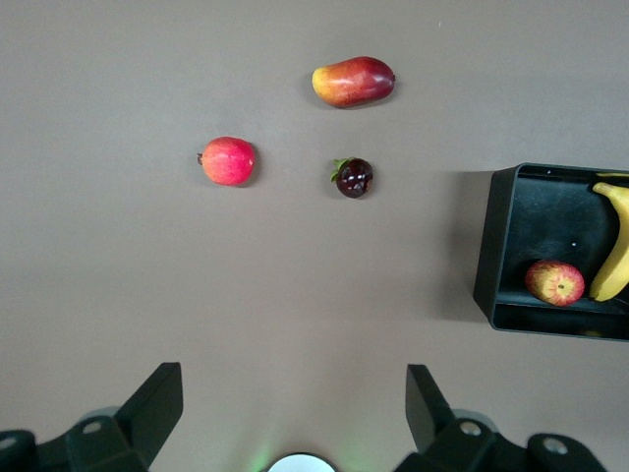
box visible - yes
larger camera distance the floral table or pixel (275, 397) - no floral table visible
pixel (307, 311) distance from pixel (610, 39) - 637 millimeters
